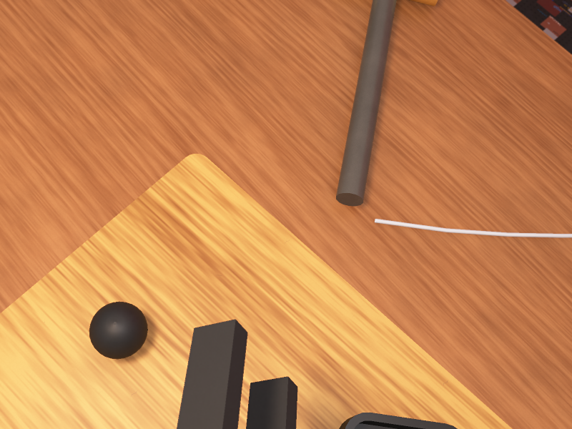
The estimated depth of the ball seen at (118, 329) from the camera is 0.444 meters.
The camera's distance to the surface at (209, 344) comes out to 0.278 meters.
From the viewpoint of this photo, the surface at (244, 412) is 0.471 meters away.
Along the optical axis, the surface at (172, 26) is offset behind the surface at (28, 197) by 0.090 meters.
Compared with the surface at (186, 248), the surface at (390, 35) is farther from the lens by 0.102 meters.
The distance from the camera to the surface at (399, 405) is 0.487 meters.
